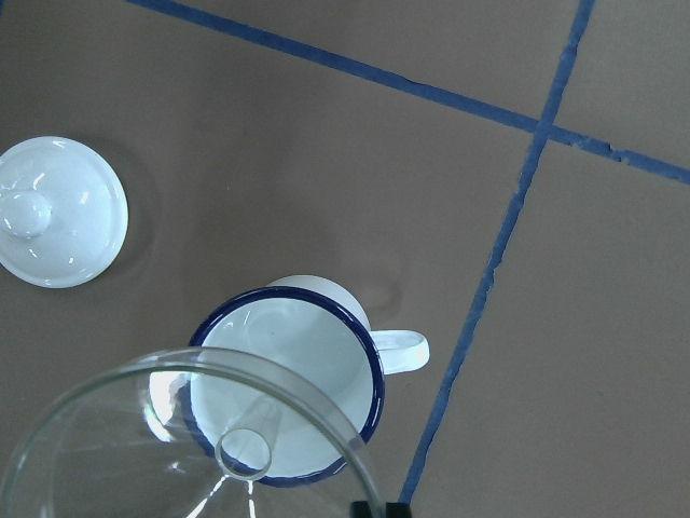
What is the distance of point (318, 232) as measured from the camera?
35.9cm

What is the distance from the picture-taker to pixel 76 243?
0.351 m

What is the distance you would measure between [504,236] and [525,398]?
0.391 feet

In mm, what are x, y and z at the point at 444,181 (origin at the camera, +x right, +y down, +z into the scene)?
(70, -55, 350)

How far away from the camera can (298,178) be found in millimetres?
355

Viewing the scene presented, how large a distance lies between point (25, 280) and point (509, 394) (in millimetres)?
359

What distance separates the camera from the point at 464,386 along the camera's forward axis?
365mm

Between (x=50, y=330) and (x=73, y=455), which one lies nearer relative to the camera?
(x=73, y=455)

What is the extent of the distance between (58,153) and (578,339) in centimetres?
38.9

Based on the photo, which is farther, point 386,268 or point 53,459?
point 386,268

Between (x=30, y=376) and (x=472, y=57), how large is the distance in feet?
1.312

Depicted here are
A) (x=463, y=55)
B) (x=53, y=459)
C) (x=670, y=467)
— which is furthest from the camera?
(x=670, y=467)

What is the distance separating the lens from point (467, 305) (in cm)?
35.9

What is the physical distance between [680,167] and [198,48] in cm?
34.2

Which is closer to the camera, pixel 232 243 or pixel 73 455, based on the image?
pixel 73 455

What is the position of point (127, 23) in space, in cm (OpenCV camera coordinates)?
(-15.2, -16.6, 34.9)

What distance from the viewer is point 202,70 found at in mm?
350

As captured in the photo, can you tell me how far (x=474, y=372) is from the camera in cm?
36.4

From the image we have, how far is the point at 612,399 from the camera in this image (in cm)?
36.0

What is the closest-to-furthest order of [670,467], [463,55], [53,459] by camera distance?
[53,459] → [463,55] → [670,467]

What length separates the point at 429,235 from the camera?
355 millimetres

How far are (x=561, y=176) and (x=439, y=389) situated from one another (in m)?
0.173

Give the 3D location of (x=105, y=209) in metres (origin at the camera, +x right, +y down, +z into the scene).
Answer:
(-0.168, -0.036, 0.351)
